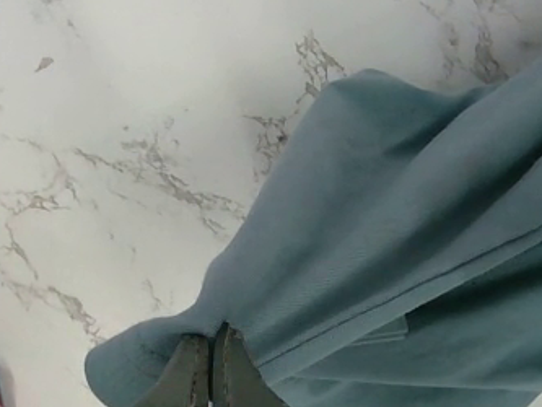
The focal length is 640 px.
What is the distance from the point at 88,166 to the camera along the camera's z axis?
1.199 feet

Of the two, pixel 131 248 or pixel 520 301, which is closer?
pixel 520 301

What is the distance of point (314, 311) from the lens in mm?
208

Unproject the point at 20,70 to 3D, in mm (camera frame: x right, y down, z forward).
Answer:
(-147, -78, 371)

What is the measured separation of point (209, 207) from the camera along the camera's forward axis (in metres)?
0.358

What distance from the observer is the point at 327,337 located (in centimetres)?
21.3

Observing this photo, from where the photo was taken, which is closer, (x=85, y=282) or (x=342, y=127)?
(x=342, y=127)

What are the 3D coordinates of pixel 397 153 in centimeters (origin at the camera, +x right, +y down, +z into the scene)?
(5.2, -2.0, 27.1)

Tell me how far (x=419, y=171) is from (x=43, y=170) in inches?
8.90

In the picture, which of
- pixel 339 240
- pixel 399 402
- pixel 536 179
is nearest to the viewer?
pixel 339 240

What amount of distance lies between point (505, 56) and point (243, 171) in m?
0.147

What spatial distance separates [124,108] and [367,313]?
0.206 m

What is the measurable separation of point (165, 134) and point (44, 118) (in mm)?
74

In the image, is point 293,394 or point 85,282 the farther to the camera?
point 85,282

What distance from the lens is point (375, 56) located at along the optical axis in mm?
350

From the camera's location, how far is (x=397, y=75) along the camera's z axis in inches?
13.73

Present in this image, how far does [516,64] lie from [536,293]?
0.119 m

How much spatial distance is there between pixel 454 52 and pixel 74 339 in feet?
0.864

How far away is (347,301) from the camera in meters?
0.216

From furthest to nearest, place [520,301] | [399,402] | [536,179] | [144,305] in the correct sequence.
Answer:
[144,305] > [399,402] > [520,301] > [536,179]

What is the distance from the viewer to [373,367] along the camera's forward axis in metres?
0.304

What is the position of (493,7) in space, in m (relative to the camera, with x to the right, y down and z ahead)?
(0.113, -0.099, 0.345)

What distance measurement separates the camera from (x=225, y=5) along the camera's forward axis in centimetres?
35.9
